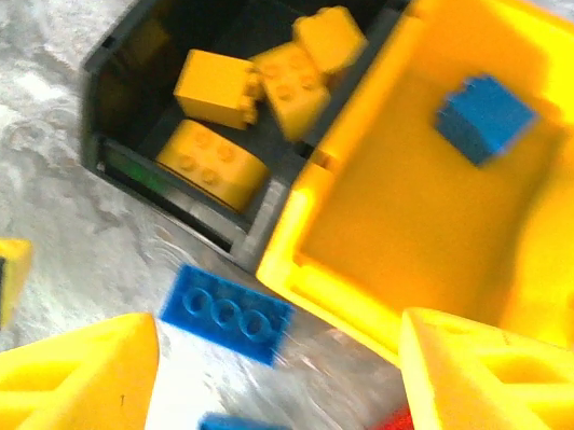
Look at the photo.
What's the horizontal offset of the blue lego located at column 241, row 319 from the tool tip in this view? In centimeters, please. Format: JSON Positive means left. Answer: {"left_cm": 1.8}
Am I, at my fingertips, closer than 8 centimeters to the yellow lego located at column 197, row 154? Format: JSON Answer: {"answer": false}
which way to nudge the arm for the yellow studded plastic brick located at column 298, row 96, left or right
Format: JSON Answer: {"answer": "right"}
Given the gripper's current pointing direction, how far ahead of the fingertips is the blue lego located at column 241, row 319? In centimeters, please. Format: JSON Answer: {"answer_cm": 9.5}
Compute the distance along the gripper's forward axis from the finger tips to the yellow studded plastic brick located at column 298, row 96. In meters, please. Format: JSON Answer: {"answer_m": 0.180}
